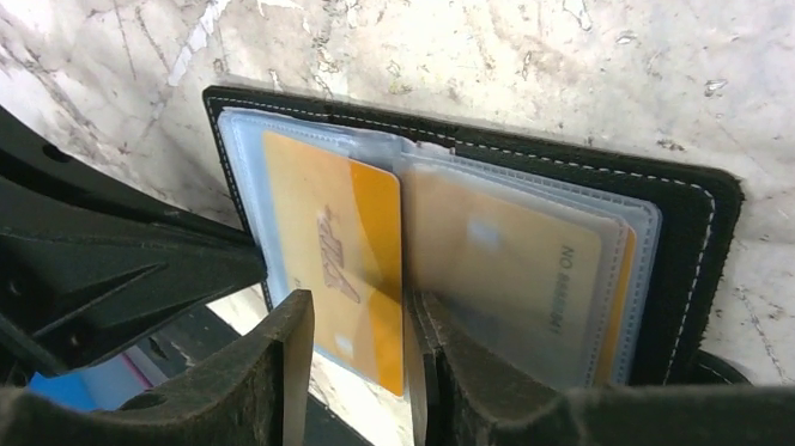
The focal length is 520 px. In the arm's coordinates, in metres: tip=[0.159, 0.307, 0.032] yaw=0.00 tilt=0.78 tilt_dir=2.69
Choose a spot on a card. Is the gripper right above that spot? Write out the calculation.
Card: pixel (337, 196)
Going straight down, the gripper lands at: (386, 282)
Error right in the image ≈ -0.019 m
Error up in the image ≈ 0.023 m
Image right, in the arm's axes = (cos(yaw), sin(yaw)) = (cos(0.00), sin(0.00)) = (1.000, 0.000)
Image up, in the arm's axes = (-sin(yaw), cos(yaw)) = (0.000, 1.000)
Move = error right × image right + error up × image up = -0.019 × (1.000, 0.000) + 0.023 × (0.000, 1.000) = (-0.019, 0.023) m
Goal = tip + move = (0.159, 0.307) + (-0.019, 0.023) = (0.140, 0.330) m
Distance to move = √((-0.019)² + 0.023²) = 0.030 m
Lined up (within 0.02 m)? 0.030 ≥ 0.02, so no
